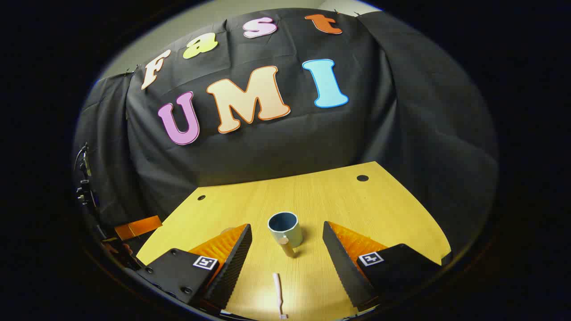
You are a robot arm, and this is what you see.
Q: What's the front-to-back distance from the point at column 229, row 115 to the point at column 225, row 165, relative to the camera?
Options: 26 cm | 12 cm
A: 12 cm
Q: Estimate the distance that separates the point at column 383, row 115 and the point at column 327, row 203.
Options: 33 cm | 18 cm | 59 cm | 107 cm
A: 59 cm
Q: depth from camera for the point at column 327, row 203
Options: 207 cm | 79 cm | 49 cm | 128 cm
A: 49 cm
Q: I'd like the distance from the camera to the point at column 246, row 129.
Options: 62 cm | 16 cm | 8 cm | 31 cm
A: 62 cm
Q: From the camera, how far is the point at column 272, row 80?
Options: 257 cm | 54 cm | 117 cm | 561 cm
A: 54 cm
Q: Estimate how far from the lens the point at column 383, row 115 is.
Options: 59 cm | 37 cm
A: 59 cm
Q: What's the camera's distance to the point at column 320, row 64?
Options: 8 cm | 27 cm | 15 cm | 50 cm
A: 50 cm
